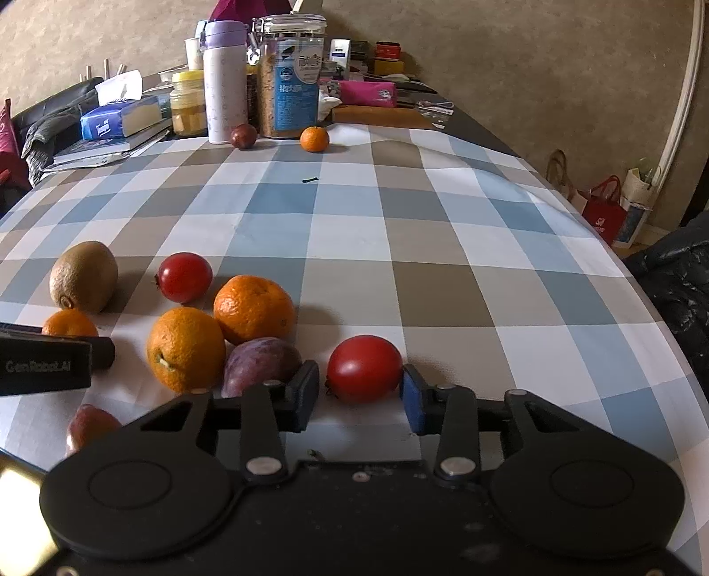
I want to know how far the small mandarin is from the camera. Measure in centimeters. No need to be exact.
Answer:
roughly 39 cm
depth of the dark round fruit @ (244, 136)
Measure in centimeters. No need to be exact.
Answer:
roughly 38 cm
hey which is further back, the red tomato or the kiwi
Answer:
the kiwi
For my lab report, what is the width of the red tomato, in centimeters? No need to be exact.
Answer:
roughly 3 cm
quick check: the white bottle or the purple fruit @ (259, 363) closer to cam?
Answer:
the purple fruit
